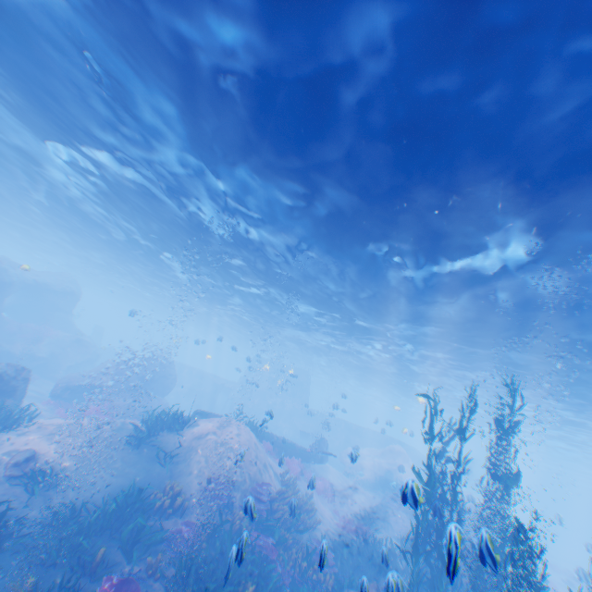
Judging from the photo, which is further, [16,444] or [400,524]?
[400,524]

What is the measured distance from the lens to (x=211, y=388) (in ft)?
129

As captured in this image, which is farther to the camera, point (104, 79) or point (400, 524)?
point (400, 524)

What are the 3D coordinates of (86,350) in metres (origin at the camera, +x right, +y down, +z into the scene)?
(-22.22, 5.74, 31.39)

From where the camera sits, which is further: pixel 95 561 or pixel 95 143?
pixel 95 143

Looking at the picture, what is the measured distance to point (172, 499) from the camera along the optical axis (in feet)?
35.4

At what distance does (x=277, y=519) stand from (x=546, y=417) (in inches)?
1133

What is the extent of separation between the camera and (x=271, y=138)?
369 inches

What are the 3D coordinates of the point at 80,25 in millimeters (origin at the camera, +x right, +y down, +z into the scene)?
(-5920, -7448, 8148)

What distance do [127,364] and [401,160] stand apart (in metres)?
24.3

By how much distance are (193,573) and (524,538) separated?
8325 mm

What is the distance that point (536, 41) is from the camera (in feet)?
17.5

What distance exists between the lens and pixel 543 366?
58.3ft

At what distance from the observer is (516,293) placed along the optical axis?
482 inches

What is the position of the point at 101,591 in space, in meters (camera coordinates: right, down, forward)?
(-4.13, 6.27, 6.28)

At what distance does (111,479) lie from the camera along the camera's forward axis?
11.0 meters

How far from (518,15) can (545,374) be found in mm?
20525

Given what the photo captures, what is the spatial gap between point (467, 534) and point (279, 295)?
21.8m

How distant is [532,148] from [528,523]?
897 centimetres

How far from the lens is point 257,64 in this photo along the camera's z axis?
24.4ft

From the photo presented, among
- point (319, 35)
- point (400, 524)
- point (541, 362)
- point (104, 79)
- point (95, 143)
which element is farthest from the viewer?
point (400, 524)

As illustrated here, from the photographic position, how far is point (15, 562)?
701 cm

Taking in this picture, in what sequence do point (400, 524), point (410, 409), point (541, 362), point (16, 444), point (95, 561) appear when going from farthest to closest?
point (410, 409) → point (400, 524) → point (541, 362) → point (16, 444) → point (95, 561)
